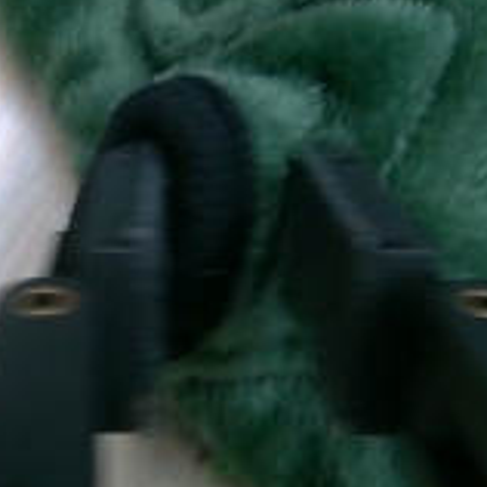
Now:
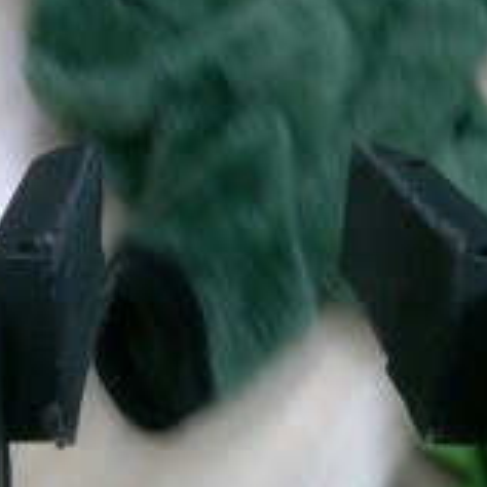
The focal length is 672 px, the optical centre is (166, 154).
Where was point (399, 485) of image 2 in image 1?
out of view
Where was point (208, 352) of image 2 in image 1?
moved
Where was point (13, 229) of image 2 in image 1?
on the gripper
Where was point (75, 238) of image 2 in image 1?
on the gripper
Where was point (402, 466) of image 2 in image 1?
out of view
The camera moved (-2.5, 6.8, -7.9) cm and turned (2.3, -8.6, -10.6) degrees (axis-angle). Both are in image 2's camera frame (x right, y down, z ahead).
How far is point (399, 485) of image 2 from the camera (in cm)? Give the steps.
In image 1: out of view, so can't triangulate
Depth ≈ 17.2 cm
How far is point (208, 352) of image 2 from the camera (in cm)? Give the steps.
In image 1: it moved, so can't triangulate
Depth ≈ 13.6 cm
